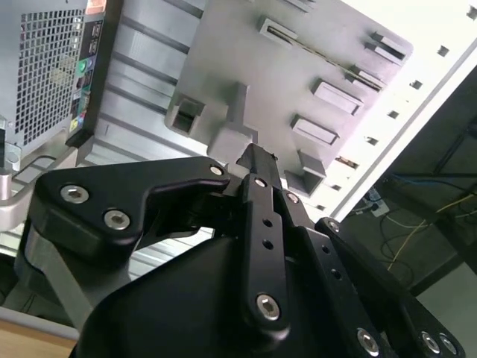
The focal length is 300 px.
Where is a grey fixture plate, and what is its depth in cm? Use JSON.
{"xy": [229, 52], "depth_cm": 32.1}
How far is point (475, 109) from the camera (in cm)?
116.1
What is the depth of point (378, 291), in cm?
9.8
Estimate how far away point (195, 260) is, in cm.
7.8
